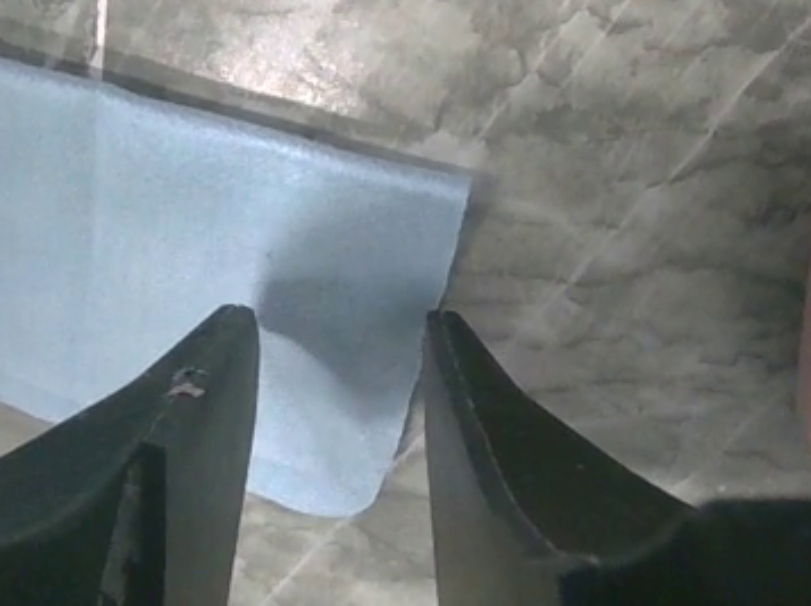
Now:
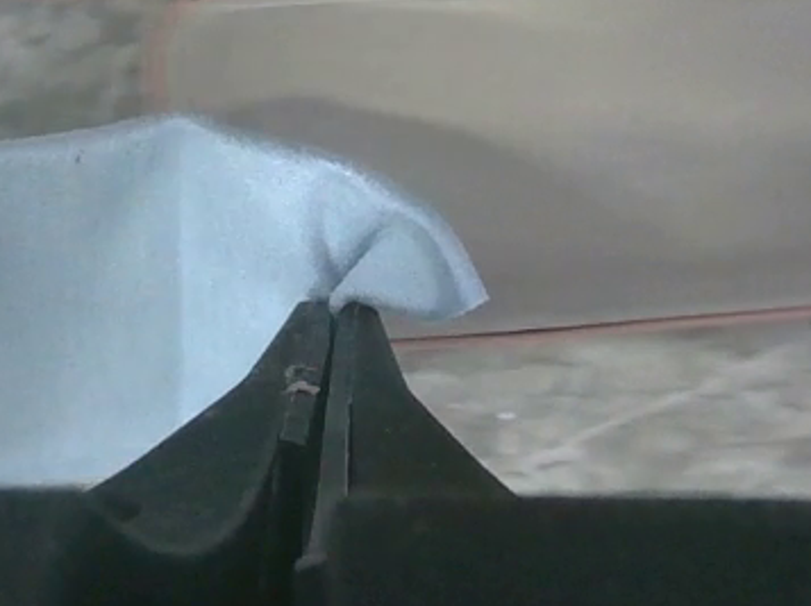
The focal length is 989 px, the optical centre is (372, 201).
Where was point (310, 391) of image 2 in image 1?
on the gripper
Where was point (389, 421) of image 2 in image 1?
on the gripper
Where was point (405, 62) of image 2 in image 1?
out of view
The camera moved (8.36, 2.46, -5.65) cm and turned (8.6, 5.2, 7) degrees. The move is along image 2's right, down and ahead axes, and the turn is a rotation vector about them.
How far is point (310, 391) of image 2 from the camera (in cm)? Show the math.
Match in image 1: it moves with the camera, so can't triangulate
Depth by eye: about 10.5 cm
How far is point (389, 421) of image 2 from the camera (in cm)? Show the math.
Match in image 1: it moves with the camera, so can't triangulate
Depth by eye: about 9.6 cm
